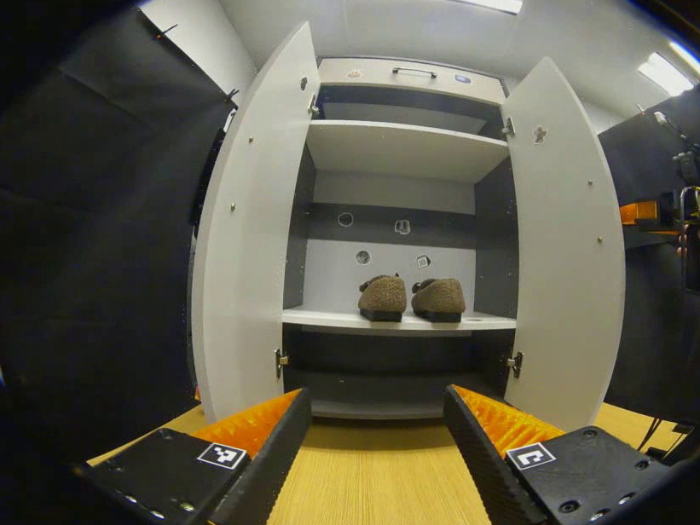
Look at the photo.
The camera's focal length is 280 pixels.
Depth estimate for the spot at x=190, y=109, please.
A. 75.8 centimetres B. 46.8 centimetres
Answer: A.
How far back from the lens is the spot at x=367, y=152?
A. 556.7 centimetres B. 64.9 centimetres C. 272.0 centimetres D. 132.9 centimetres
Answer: B.
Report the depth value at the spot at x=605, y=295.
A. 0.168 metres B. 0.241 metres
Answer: B.
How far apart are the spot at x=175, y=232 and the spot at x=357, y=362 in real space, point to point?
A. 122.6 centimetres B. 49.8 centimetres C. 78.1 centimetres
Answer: C.
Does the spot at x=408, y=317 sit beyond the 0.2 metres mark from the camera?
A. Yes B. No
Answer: A.
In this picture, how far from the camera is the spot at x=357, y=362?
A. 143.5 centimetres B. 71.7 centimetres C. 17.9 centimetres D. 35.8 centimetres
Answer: B.
